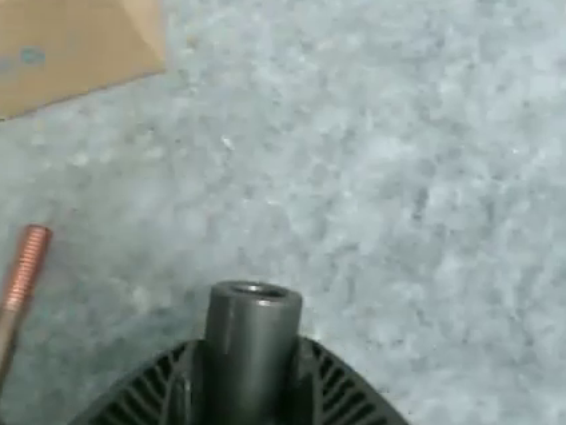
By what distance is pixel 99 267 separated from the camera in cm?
19.5

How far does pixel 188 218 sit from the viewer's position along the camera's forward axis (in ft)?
0.636

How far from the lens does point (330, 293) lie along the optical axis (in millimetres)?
173

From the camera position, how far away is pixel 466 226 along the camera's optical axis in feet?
0.561

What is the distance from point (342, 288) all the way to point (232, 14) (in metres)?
0.112

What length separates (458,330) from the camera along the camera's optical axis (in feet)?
0.526

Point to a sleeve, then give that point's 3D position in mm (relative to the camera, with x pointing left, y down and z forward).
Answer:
(246,390), at (7, 36, 119)

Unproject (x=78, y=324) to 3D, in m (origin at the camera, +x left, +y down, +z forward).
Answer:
(0.065, 0.035, 0.188)

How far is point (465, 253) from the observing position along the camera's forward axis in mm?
168

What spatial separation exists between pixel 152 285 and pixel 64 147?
0.067m

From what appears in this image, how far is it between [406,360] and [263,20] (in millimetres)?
129

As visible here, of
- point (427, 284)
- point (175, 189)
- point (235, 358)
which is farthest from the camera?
point (175, 189)

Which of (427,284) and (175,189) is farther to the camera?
(175,189)

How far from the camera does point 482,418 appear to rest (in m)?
0.150

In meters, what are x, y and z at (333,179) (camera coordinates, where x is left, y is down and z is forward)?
(-0.015, -0.010, 0.187)

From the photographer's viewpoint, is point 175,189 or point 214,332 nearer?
point 214,332

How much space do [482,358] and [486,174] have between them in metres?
0.053

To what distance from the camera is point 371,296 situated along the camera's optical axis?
0.170 m
